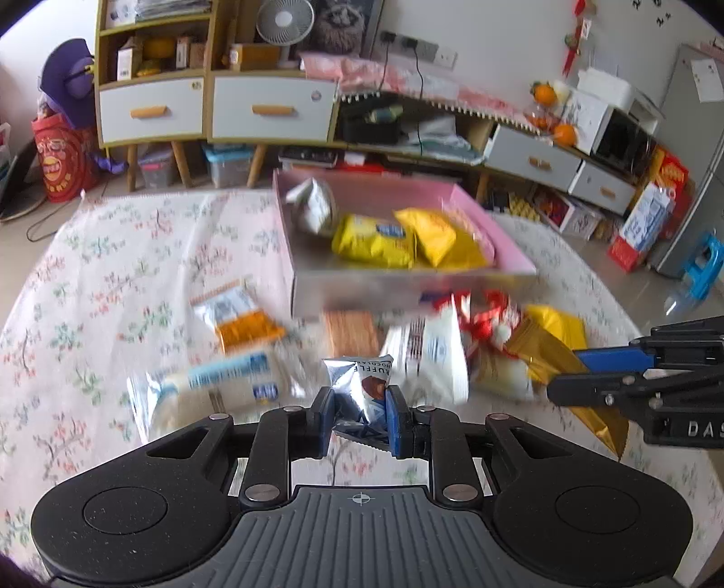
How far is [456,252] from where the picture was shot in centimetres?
32.5

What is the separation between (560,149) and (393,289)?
1.259m

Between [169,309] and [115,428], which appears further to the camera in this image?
[169,309]

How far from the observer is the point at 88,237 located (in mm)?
293

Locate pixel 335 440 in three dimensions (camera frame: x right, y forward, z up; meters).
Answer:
(-0.018, 0.210, -0.083)

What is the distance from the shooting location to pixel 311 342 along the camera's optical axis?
0.264 metres

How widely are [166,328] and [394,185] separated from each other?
1.060ft

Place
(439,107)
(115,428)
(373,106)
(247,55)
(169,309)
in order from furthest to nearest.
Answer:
(439,107) > (373,106) > (247,55) > (169,309) > (115,428)

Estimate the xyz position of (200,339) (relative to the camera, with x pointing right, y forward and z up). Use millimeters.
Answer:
(-127, 242, -21)

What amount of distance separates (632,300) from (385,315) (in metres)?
1.489

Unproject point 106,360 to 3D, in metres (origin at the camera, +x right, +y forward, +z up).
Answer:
(-0.200, 0.207, -0.037)

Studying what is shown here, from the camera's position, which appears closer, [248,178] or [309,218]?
[309,218]

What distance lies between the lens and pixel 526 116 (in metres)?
1.139

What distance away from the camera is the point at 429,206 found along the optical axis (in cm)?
45.3

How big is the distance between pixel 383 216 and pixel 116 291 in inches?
12.59

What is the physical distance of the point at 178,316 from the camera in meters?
0.253

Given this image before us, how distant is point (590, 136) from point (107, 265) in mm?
1597

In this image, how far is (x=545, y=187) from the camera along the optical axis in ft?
4.749

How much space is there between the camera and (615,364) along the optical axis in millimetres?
164

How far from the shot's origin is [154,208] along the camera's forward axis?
34.9 cm

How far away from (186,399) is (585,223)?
68.19 inches

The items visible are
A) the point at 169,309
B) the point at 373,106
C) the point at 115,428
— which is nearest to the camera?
the point at 115,428

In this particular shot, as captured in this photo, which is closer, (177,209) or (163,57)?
(177,209)
